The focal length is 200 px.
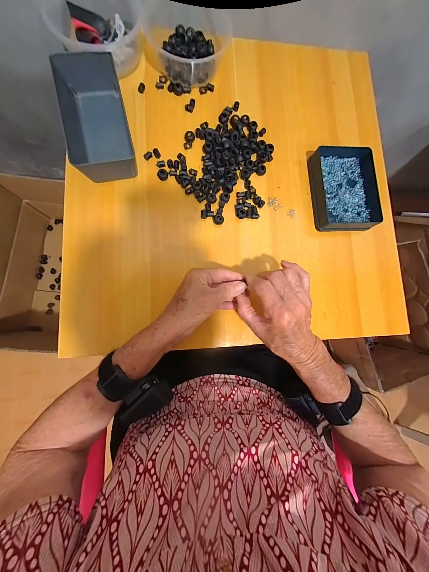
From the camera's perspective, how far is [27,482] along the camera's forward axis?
0.191 meters

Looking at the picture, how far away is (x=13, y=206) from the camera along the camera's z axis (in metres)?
0.639

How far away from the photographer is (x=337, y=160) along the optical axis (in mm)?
375

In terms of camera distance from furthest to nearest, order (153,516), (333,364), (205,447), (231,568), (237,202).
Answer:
(237,202), (333,364), (205,447), (153,516), (231,568)

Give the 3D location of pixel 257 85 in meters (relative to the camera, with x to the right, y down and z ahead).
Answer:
(0.085, -0.396, 0.391)

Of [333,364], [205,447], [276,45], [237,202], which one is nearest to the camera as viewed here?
[205,447]

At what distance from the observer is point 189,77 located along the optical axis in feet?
1.203

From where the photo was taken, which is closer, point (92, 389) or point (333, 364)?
point (92, 389)

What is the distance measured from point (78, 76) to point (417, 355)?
1.205 metres

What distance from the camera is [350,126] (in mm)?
404

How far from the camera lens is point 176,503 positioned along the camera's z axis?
0.607ft

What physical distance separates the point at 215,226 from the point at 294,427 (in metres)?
0.322

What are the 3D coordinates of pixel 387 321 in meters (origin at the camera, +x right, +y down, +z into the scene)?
(0.314, 0.064, 0.359)

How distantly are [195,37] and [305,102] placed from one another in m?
0.237

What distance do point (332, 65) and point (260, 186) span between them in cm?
33.0

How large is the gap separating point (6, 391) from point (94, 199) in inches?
32.87

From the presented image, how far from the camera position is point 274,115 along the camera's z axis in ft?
1.269

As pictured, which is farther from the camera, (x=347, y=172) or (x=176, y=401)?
(x=347, y=172)

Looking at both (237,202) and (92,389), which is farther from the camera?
(237,202)

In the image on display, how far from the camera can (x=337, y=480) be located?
0.702 feet

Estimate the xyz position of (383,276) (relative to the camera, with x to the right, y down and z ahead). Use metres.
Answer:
(0.315, -0.017, 0.368)

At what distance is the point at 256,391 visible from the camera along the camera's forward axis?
1.020 feet

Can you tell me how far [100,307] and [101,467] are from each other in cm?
23.5
